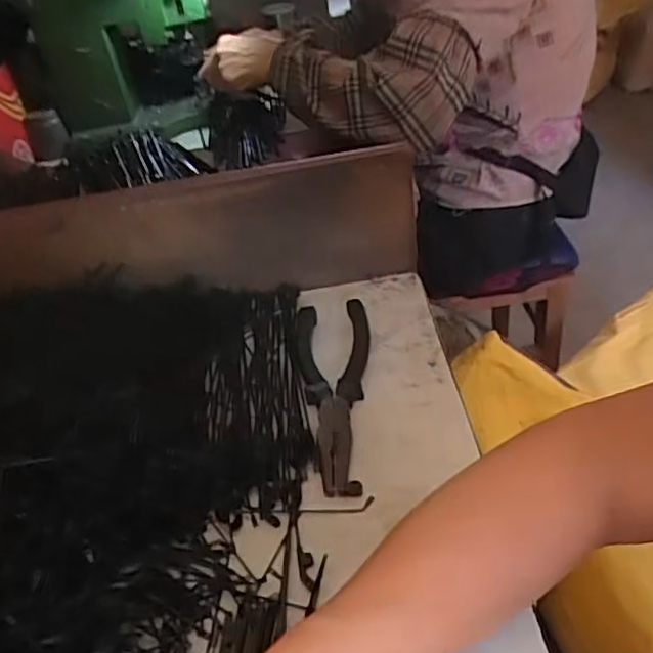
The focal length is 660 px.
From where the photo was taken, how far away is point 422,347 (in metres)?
0.511

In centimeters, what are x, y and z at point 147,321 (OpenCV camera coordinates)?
(-15.8, -0.4, 58.6)

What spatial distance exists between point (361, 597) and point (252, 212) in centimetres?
36.3

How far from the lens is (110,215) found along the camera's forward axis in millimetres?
545

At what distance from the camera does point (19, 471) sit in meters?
0.383

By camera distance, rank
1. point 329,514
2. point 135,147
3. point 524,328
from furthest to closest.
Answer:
1. point 524,328
2. point 135,147
3. point 329,514

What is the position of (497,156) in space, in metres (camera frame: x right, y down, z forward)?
(0.240, -0.239, 0.927)

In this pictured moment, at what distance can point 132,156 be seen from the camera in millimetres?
847

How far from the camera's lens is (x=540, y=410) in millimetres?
706

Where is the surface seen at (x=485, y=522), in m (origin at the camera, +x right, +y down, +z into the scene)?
(0.069, 0.085, 0.287)

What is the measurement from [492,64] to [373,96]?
0.586 feet

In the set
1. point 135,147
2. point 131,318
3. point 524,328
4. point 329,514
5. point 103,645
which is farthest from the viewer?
point 524,328

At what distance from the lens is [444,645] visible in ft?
0.910

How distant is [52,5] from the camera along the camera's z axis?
0.870 metres

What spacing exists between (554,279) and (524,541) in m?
0.816

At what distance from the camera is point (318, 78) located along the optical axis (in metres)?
0.820

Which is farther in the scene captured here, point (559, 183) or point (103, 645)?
point (559, 183)

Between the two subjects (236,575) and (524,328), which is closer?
(236,575)

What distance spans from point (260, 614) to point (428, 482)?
12.6cm

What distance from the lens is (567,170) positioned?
1000mm

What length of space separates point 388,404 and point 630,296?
1640 mm

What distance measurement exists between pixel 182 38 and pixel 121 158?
222 mm

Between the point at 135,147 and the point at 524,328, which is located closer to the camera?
the point at 135,147
